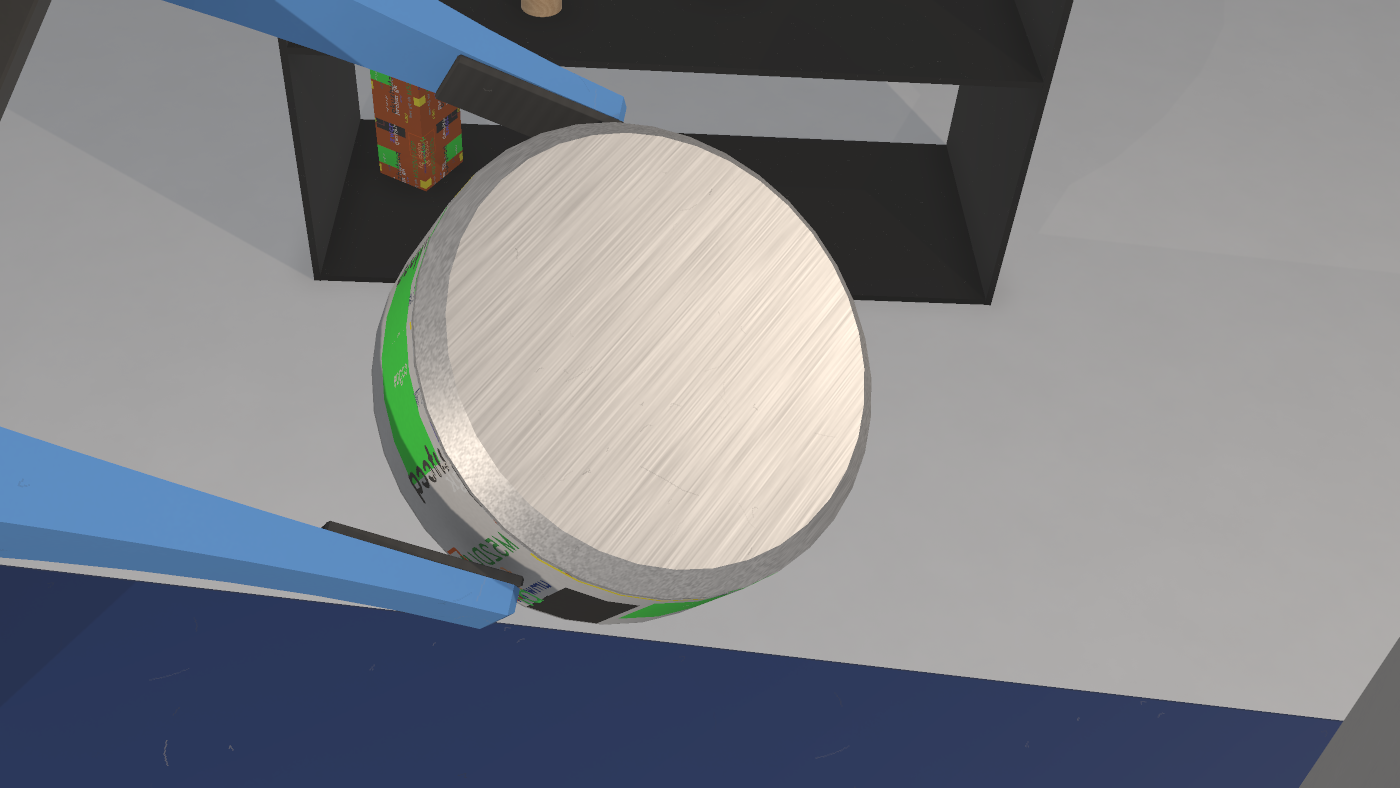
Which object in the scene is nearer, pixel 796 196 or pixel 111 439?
pixel 111 439

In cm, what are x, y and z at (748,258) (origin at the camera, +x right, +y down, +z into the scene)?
(0.9, -2.4, 25.5)

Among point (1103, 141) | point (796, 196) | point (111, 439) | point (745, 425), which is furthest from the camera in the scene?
point (1103, 141)

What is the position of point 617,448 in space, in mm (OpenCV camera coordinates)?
(-13, 9, 233)

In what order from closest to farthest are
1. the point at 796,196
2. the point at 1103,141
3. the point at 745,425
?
the point at 745,425 → the point at 796,196 → the point at 1103,141

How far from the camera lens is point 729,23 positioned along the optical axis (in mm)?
1446

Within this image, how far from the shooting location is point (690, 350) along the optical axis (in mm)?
245

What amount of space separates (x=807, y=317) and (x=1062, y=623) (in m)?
1.097

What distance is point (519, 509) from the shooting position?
8.82 inches

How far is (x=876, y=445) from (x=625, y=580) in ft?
3.997

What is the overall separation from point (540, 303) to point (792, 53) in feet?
4.020

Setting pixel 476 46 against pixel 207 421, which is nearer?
pixel 476 46

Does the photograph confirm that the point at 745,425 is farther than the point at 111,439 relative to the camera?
No

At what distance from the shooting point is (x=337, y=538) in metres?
0.219

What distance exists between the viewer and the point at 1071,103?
6.278ft

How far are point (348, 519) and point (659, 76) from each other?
2.704 feet

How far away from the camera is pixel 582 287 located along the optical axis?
0.784 ft

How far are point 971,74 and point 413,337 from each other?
4.118 ft

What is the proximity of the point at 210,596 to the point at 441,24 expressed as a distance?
24.8 cm

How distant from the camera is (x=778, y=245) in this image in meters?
0.259

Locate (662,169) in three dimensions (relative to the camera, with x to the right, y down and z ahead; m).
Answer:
(-0.007, -0.039, 0.253)

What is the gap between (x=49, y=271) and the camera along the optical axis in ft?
5.041

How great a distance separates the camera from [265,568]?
0.215 metres
